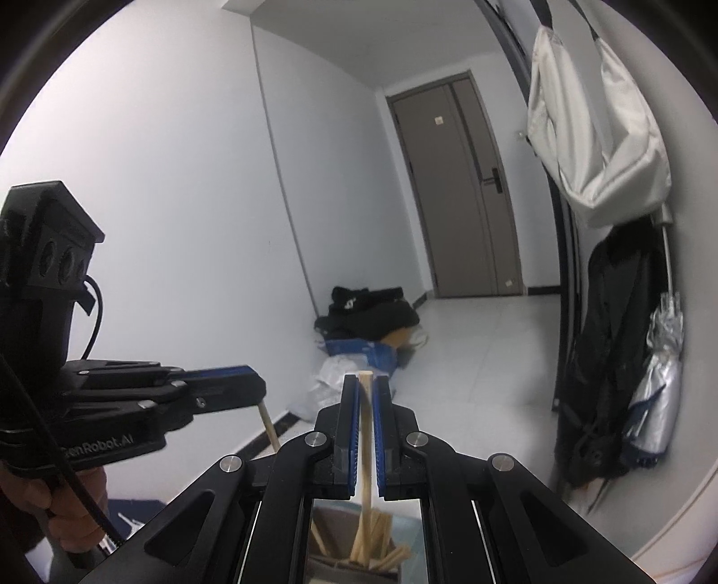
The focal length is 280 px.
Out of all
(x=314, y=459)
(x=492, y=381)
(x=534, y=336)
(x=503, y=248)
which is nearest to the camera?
(x=314, y=459)

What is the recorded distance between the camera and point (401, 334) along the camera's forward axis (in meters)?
1.440

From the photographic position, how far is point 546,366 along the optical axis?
1.155m

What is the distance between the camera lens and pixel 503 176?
1838mm

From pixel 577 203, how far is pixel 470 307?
6.720ft

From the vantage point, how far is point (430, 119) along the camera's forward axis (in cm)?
193.7

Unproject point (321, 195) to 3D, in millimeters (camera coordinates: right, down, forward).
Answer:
(-262, -669, 1482)

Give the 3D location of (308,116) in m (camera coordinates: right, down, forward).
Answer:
(-0.360, -1.206, 1.369)

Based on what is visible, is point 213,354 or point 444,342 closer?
point 213,354

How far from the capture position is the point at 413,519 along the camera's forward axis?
302 mm

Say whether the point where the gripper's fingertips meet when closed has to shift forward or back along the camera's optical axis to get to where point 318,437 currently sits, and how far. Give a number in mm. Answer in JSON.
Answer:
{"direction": "back", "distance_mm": 51}

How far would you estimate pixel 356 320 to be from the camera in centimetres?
127.7

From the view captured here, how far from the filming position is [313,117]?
1400mm

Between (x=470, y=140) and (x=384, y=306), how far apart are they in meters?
1.632

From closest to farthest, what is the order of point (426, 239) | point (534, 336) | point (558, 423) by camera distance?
point (558, 423), point (534, 336), point (426, 239)

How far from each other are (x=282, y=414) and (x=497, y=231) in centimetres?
206.5

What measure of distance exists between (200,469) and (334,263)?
50.04 inches

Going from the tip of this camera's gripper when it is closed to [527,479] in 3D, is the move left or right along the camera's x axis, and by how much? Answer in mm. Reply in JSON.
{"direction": "right", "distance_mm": 42}

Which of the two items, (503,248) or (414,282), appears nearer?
(503,248)

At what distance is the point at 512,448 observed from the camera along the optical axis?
2.587 ft

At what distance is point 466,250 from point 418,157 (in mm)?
947

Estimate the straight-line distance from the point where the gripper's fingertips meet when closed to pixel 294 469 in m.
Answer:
0.069

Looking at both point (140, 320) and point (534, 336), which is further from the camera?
point (534, 336)

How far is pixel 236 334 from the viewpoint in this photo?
1.048 m

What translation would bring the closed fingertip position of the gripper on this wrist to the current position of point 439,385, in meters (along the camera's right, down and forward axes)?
(0.357, 0.324, 1.174)

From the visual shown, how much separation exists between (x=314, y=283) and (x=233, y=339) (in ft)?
1.801

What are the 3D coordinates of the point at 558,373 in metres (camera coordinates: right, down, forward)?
(0.693, 0.221, 0.812)
